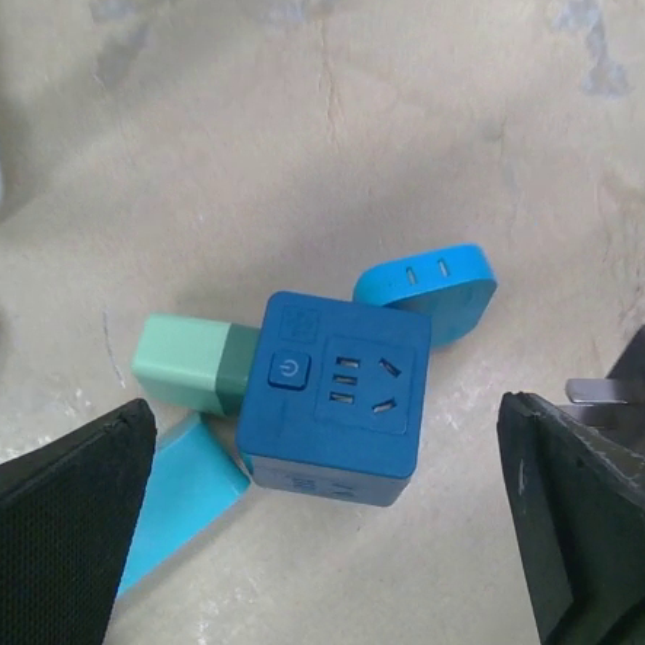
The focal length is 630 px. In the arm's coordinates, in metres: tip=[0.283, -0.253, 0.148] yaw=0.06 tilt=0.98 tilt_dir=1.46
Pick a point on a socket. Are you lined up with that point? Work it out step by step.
Socket: pixel (331, 398)
Spot straight below the gripper: (297, 394)
Gap right in the picture ≈ 0.011 m
Gap up in the picture ≈ -0.002 m
Picture right, in the arm's axes = (cos(yaw), sin(yaw)) = (cos(0.06), sin(0.06)) = (0.998, 0.060)
Picture up, in the arm's axes = (-sin(yaw), cos(yaw)) = (-0.060, 0.998)
Move = gap right × picture right + gap up × picture up = 0.011 × (0.998, 0.060) + (-0.002) × (-0.060, 0.998) = (0.011, -0.001) m
Goal = tip + move = (0.283, -0.253) + (0.011, -0.001) = (0.294, -0.254) m
Length of the move = √(0.011² + (-0.001)²) = 0.011 m
Lined up (within 0.02 m)? 0.011 < 0.02, so yes
